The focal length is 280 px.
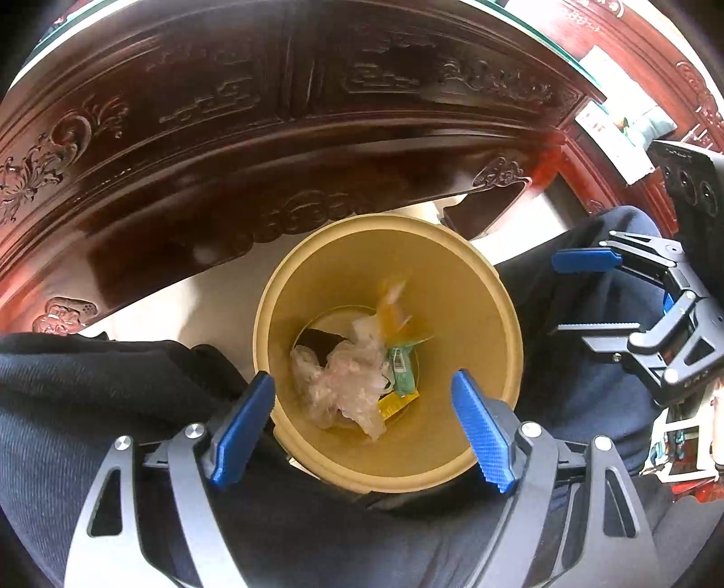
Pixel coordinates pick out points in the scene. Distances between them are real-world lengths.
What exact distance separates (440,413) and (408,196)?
0.950 feet

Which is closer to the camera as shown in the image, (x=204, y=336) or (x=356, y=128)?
(x=356, y=128)

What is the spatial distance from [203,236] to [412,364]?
397mm

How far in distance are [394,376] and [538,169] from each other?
44.6 centimetres

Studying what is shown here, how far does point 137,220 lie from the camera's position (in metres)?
0.152

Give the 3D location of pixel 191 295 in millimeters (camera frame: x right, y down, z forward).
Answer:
(-324, -13, 455)

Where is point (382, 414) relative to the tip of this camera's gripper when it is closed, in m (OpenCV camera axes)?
(0.032, 0.148, 0.300)

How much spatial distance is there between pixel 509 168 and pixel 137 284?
1.578 ft

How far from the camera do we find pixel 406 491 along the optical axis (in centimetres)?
19.1

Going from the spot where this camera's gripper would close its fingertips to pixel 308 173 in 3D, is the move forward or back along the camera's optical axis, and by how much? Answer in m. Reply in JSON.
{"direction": "forward", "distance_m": 0.081}

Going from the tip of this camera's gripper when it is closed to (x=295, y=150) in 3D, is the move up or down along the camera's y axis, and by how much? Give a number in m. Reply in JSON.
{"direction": "up", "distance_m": 0.151}

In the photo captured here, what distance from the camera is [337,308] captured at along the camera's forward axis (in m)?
0.497

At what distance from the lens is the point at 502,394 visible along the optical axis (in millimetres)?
263

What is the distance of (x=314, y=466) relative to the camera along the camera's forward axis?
190 mm

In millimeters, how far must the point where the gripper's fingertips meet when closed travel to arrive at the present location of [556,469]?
96

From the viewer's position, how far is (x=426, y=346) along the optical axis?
457 mm

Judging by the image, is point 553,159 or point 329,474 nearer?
point 329,474

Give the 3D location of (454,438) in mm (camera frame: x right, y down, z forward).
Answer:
(102, 153, 275)

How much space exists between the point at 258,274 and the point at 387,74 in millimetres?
418

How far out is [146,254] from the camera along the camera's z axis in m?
0.177

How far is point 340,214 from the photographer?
0.882 ft

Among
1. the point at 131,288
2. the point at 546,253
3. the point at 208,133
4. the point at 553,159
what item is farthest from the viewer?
the point at 553,159

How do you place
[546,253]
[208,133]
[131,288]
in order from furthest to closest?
[546,253] → [131,288] → [208,133]

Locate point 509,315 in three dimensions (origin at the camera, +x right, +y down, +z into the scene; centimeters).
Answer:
(16.7, 1.6, 28.8)

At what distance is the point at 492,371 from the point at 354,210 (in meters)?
0.241

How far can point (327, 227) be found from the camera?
0.873ft

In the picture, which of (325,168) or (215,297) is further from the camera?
(215,297)
